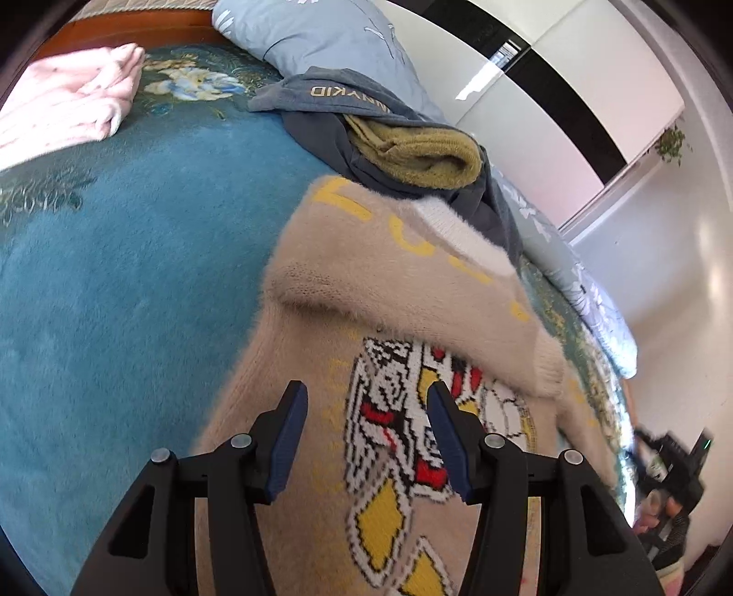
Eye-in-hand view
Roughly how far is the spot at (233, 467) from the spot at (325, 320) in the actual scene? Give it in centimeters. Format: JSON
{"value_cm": 11}
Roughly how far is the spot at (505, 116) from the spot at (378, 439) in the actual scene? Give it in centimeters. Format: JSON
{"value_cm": 183}
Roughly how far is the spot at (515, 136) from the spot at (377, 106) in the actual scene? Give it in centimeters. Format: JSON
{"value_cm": 154}
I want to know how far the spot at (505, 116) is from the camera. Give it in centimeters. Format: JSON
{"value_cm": 120}
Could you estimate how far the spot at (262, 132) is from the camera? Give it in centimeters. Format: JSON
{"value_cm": 28}
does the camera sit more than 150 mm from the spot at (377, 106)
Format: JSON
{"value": true}
